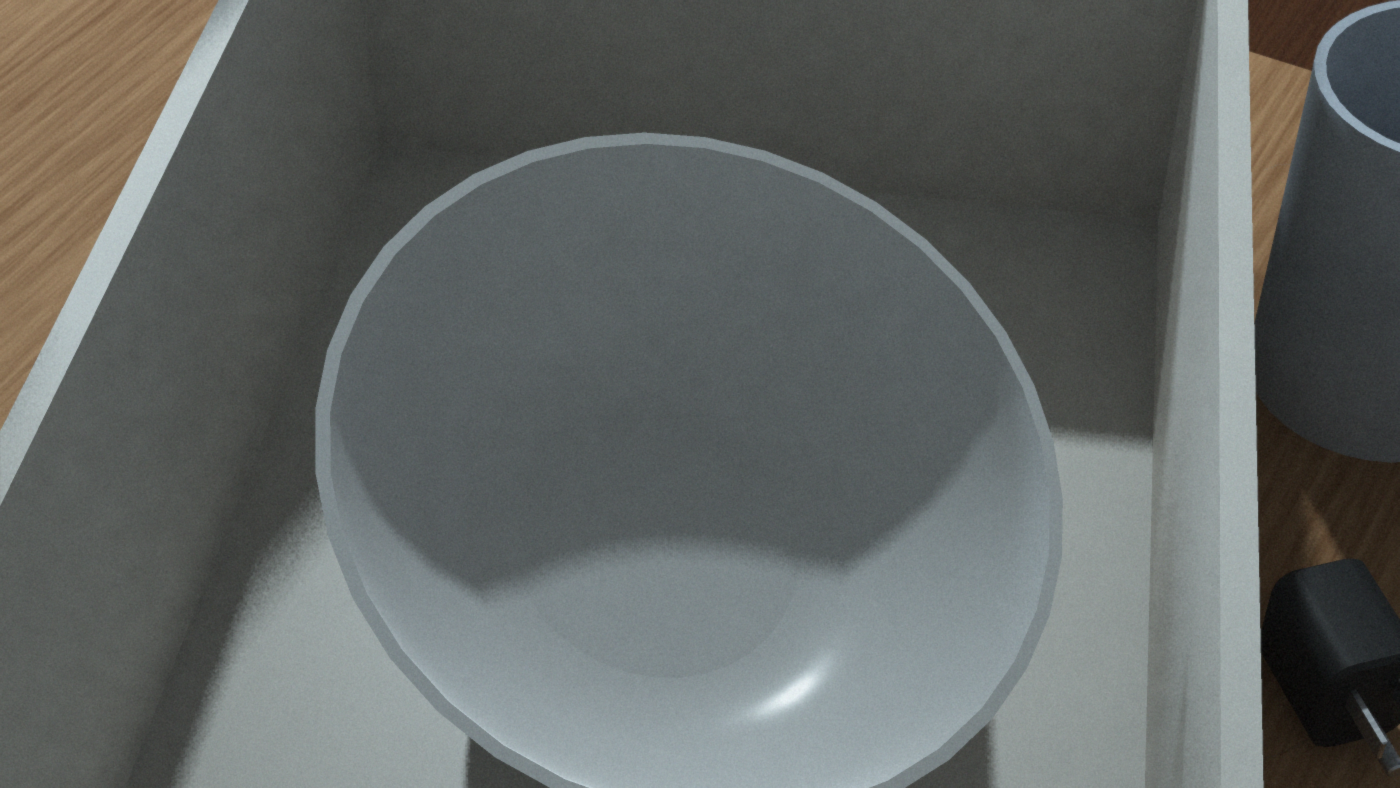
<question>For this image, determine the depth of the charger near (1337, 655). A rough figure will do. Answer in a sentence.</question>
<answer>From where the picture was taken, the charger near (1337, 655) is about 56 centimetres away.</answer>
<question>For this image, determine the depth of point (1173, 713). A rough figure will do. Answer in a sentence.</question>
<answer>From where the picture was taken, point (1173, 713) is about 52 centimetres away.</answer>
<question>For this image, determine the depth of the bowl near (687, 473). A rough figure will do. Answer in a sentence.</question>
<answer>From where the picture was taken, the bowl near (687, 473) is about 53 centimetres away.</answer>
<question>For this image, determine the depth of point (241, 661). A rough figure will do. Answer in a sentence.</question>
<answer>From where the picture was taken, point (241, 661) is about 59 centimetres away.</answer>
<question>For this image, determine the depth of point (258, 505). A rough figure will do. Answer in a sentence.</question>
<answer>From where the picture was taken, point (258, 505) is about 63 centimetres away.</answer>
